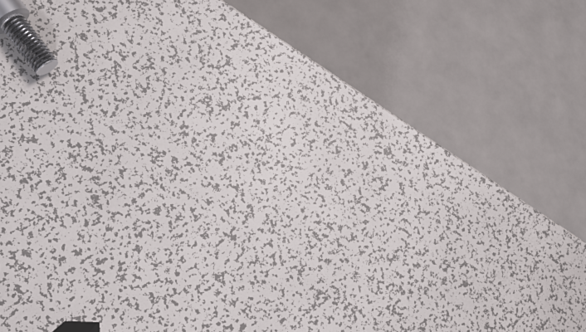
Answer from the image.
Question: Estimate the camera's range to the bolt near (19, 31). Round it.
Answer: 8 inches

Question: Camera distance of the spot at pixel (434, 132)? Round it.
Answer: 53 inches

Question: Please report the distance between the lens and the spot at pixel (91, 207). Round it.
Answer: 9 inches

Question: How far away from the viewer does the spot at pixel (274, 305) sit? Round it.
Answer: 9 inches

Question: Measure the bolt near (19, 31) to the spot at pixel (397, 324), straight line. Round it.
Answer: 8 inches

